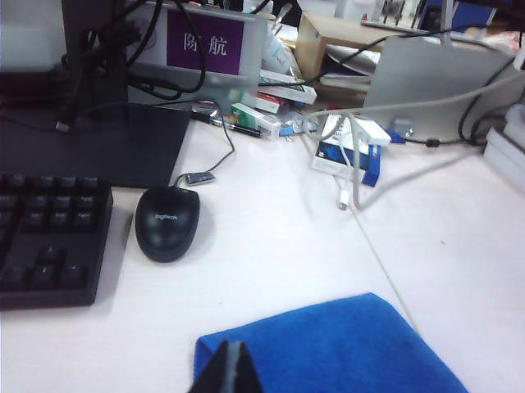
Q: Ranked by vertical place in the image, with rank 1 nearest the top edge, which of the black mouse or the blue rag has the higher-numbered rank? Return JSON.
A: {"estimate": "the blue rag"}
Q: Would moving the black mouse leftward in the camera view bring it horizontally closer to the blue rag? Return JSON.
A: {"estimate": "no"}
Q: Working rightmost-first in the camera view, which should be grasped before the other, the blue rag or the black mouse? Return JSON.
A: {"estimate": "the blue rag"}
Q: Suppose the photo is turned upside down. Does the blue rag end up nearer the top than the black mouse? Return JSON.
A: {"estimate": "yes"}
